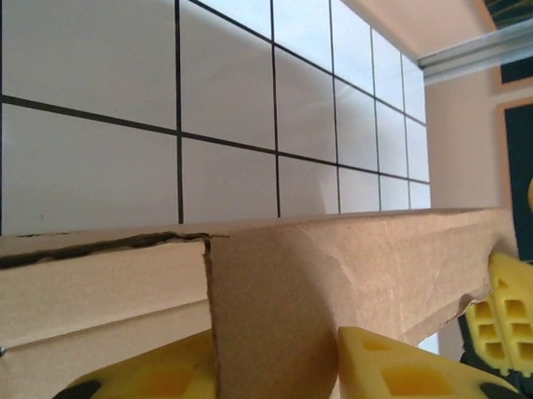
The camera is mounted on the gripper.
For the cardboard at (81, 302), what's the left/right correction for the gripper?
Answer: 109 mm to the left
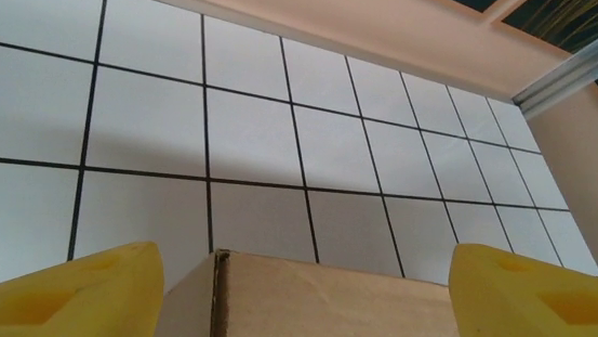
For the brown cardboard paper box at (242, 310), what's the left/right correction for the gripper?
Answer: 24 mm to the left
